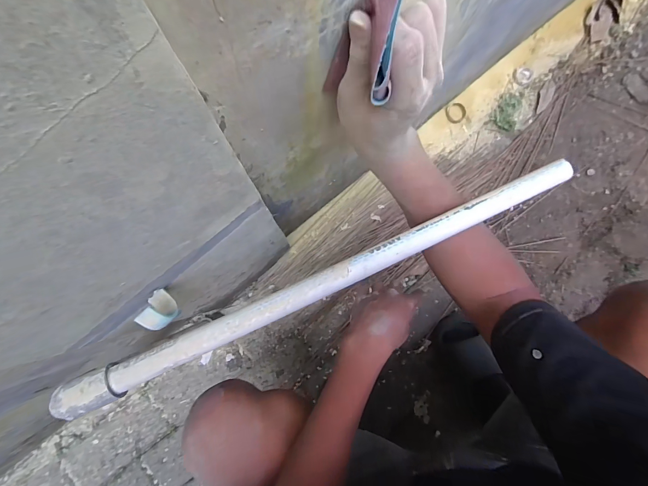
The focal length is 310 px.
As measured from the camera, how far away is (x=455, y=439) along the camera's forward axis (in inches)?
26.05

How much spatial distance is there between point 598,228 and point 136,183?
96.8 cm

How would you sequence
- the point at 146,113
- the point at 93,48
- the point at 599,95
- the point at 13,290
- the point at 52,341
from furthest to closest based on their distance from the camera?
the point at 599,95
the point at 52,341
the point at 13,290
the point at 146,113
the point at 93,48

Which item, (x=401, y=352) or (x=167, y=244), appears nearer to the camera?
(x=167, y=244)

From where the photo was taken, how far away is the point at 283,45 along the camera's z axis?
0.17 m

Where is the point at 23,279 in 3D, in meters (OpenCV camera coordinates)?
(-0.136, 0.016, 0.140)

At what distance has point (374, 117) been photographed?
23.2 centimetres

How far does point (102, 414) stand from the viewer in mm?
619

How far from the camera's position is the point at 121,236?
166mm

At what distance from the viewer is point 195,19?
127mm

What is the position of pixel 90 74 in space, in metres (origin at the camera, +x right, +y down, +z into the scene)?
(-0.065, -0.047, 0.086)

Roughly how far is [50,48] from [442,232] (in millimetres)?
265

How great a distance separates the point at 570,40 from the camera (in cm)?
78.4

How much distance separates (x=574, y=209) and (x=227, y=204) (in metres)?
0.88

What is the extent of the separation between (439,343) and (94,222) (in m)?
0.70

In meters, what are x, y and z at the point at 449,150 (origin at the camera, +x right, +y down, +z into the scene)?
(0.308, -0.227, 0.759)

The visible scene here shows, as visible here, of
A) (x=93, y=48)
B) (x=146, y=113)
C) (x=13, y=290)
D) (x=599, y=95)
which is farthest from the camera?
(x=599, y=95)

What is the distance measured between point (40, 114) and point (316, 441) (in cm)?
34.2

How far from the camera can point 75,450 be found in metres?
0.60

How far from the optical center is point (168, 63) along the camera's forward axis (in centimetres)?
10.1

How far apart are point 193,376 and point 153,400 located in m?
0.09

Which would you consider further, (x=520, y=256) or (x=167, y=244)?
(x=520, y=256)

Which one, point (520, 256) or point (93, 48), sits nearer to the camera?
point (93, 48)
